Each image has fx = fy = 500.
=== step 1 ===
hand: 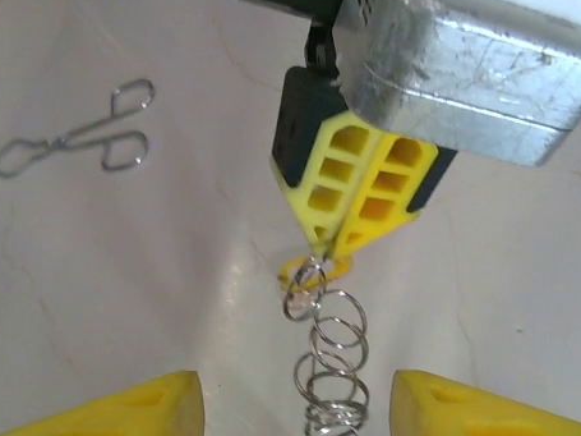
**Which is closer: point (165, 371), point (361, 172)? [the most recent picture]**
point (361, 172)

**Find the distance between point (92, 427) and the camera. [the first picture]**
approximately 0.072 m

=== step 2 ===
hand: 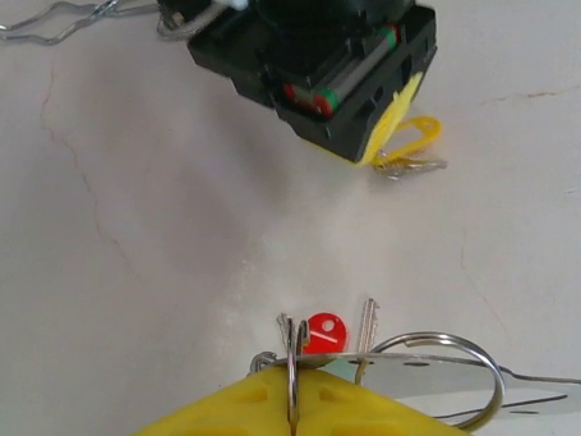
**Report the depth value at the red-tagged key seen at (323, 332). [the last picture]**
approximately 0.241 m

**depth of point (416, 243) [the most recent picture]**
approximately 0.253 m

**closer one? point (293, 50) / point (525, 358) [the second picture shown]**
point (293, 50)

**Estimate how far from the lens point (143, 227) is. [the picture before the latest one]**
approximately 0.397 m

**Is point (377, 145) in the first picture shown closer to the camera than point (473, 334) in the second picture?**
yes

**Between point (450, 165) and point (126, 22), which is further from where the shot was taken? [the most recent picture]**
point (126, 22)

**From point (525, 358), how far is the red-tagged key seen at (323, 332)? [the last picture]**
approximately 0.089 m

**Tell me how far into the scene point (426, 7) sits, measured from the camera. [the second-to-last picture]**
approximately 0.075 m

